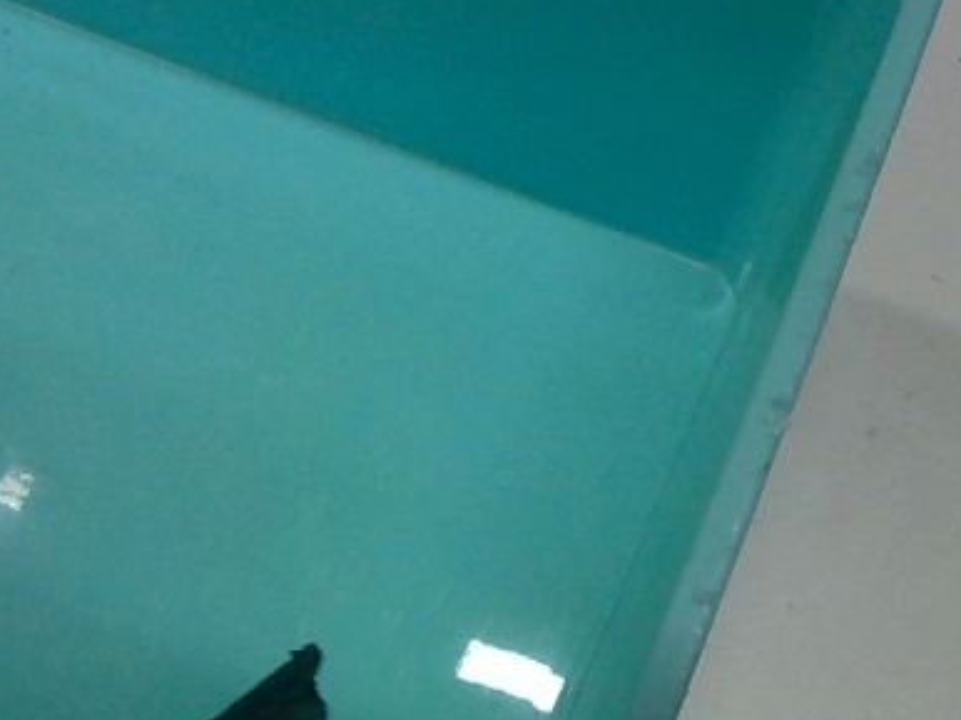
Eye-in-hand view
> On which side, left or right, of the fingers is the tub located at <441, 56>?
Left.
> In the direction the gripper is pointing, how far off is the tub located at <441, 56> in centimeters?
Roughly 13 centimetres.
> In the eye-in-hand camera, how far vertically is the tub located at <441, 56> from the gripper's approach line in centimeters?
4 centimetres up.
